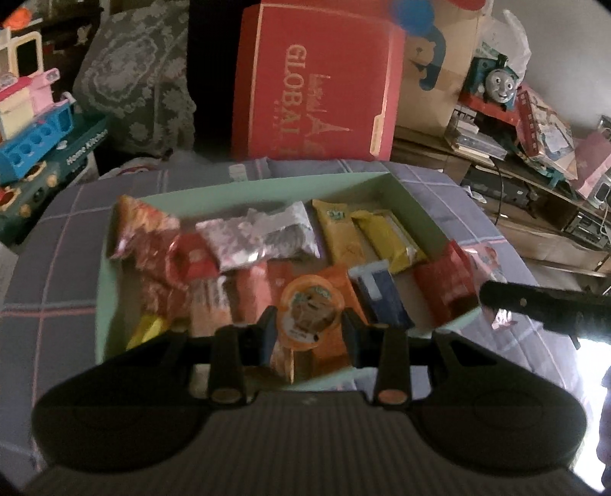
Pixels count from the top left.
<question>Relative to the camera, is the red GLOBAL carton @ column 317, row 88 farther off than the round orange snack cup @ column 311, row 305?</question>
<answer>Yes.</answer>
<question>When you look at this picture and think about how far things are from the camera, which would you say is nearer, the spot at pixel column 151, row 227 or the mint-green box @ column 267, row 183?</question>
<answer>The spot at pixel column 151, row 227.</answer>
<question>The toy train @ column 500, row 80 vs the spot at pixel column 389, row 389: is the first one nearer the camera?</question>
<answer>No.</answer>
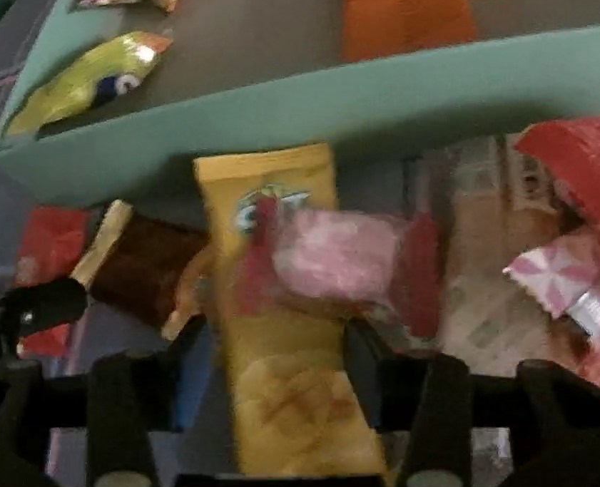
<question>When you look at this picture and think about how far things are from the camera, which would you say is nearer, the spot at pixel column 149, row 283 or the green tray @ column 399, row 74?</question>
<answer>The green tray @ column 399, row 74.</answer>
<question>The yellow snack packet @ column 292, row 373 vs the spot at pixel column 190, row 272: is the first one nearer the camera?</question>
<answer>Yes.</answer>
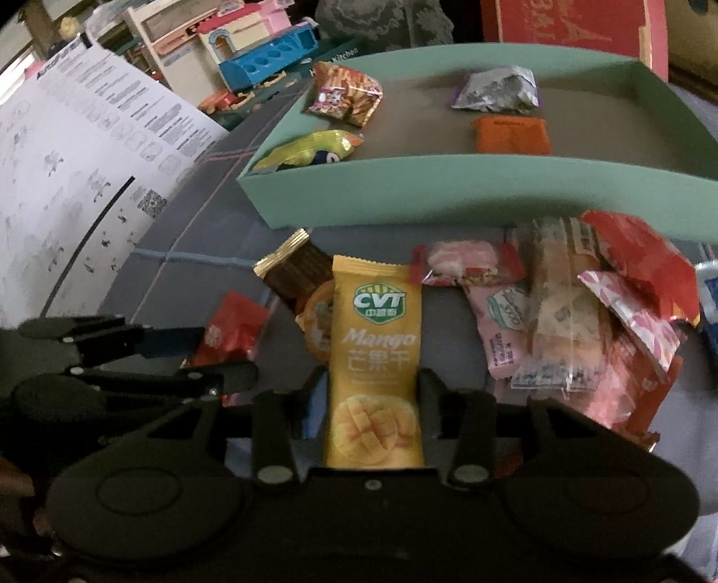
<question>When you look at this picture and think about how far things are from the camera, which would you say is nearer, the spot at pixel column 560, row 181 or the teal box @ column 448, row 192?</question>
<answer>The spot at pixel column 560, row 181.</answer>
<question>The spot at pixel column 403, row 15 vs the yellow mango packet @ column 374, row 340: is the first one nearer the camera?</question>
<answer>No.</answer>
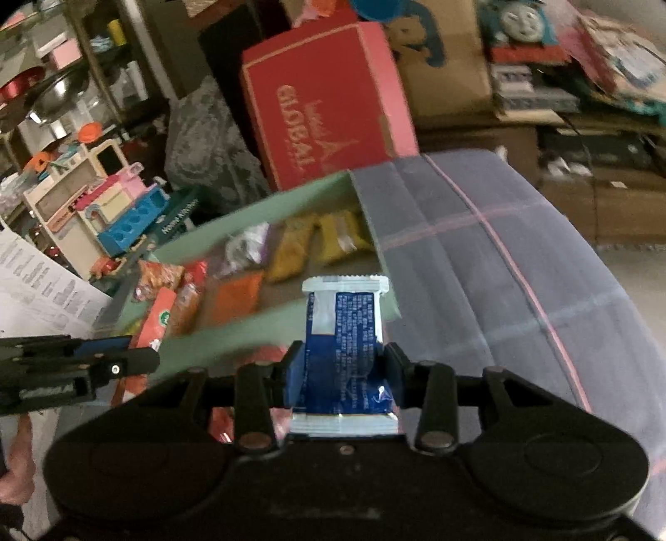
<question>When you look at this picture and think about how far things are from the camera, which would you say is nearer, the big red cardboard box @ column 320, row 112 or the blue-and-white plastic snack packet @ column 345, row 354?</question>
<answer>The blue-and-white plastic snack packet.</answer>
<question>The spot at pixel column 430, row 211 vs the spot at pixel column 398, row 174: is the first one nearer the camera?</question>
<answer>Yes.</answer>
